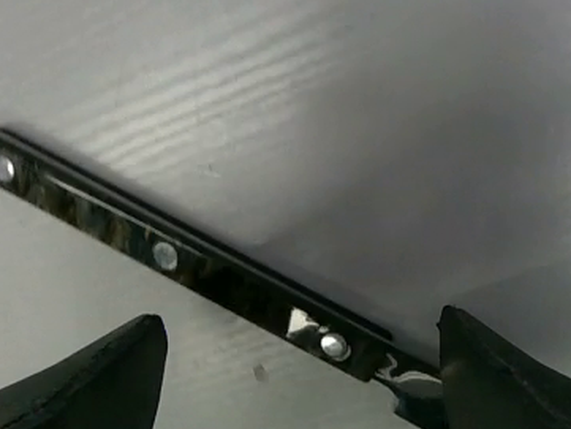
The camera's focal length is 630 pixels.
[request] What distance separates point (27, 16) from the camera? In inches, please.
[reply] Around 5.9 inches.
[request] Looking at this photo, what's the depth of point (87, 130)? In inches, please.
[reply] Estimated at 6.1 inches.
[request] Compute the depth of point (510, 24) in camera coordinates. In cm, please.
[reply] Maybe 12.4 centimetres.
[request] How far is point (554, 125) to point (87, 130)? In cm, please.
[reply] 10.7 centimetres or so.
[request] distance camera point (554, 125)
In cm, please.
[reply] 12.7 centimetres or so.
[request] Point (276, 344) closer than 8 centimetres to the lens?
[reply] no
